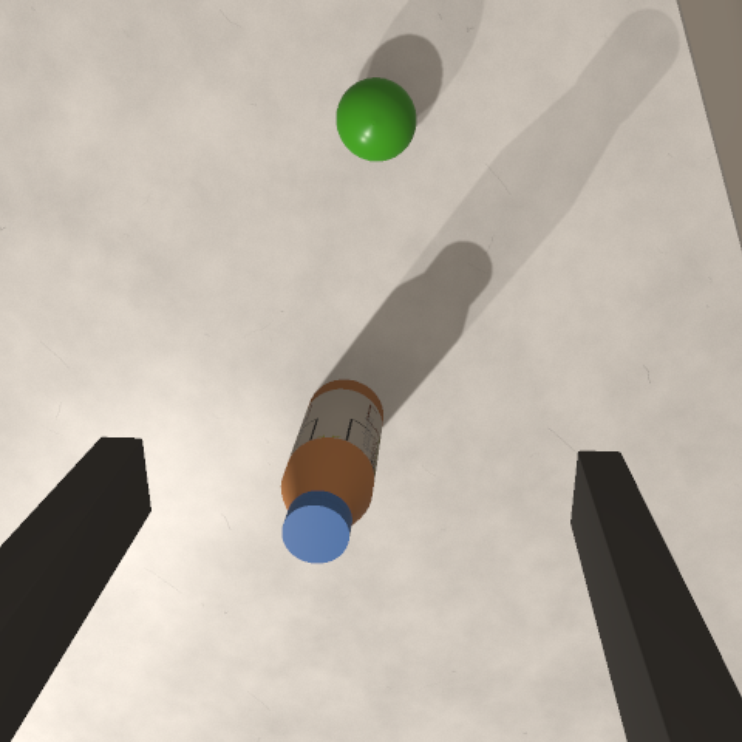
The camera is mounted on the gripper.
How far is the fingertip position from the surface at (113, 163)?
Answer:
37.4 cm
How far back from the lens is the ball?
Answer:
38.3 cm
Report the distance the surface at (650, 461) lies ahead of the fingertips along the gripper's heading.
Answer:
33.5 cm
